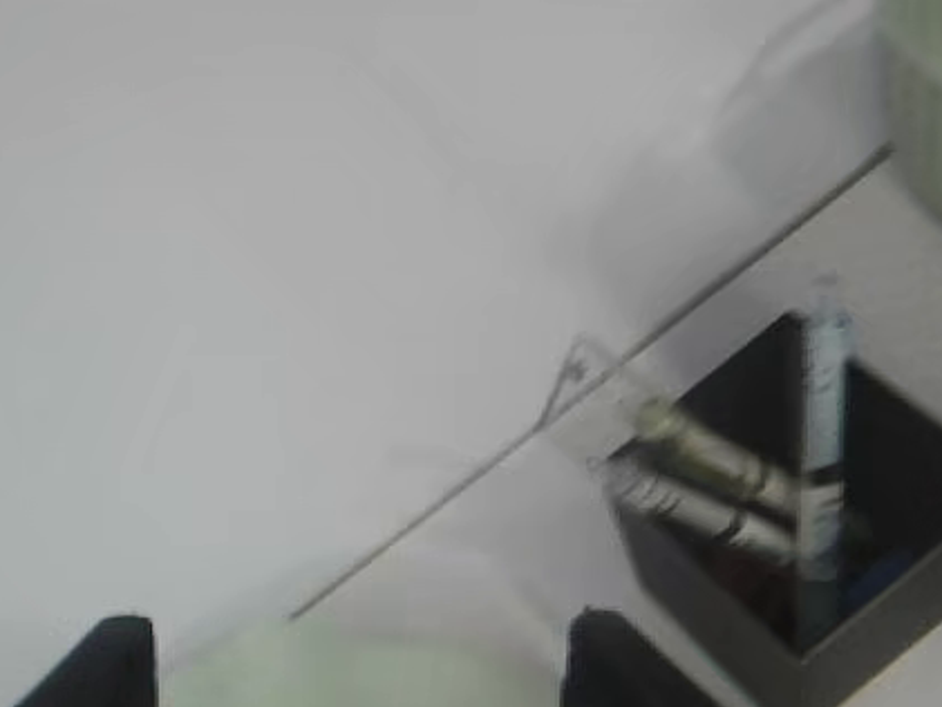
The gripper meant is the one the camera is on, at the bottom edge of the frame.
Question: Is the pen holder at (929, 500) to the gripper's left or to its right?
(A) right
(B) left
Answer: (A) right

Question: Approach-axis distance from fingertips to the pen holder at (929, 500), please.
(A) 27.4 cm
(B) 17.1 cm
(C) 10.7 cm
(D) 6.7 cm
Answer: (B) 17.1 cm

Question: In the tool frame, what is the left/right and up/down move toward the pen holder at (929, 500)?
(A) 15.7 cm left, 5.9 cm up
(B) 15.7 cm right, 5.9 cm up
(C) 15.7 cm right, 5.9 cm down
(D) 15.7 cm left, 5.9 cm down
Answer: (C) 15.7 cm right, 5.9 cm down

